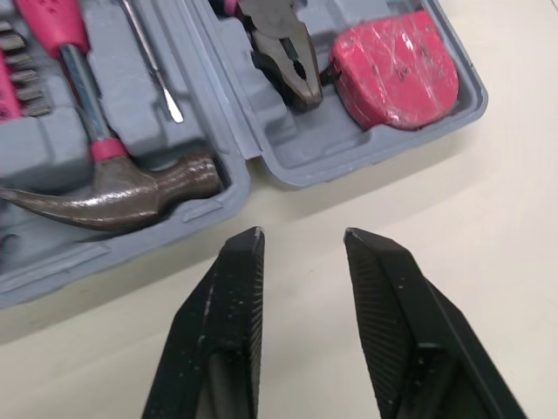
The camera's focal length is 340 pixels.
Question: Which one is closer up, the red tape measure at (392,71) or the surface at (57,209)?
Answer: surface at (57,209)

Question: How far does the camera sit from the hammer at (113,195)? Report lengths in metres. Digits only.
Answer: 0.123

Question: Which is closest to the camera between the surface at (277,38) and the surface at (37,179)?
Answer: surface at (37,179)

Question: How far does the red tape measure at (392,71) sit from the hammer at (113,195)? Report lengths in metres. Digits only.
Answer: 0.132

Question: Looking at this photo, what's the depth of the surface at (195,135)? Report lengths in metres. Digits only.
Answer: 0.139

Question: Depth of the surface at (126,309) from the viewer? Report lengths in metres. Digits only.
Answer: 0.130

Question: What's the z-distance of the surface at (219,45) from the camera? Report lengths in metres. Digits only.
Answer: 0.144

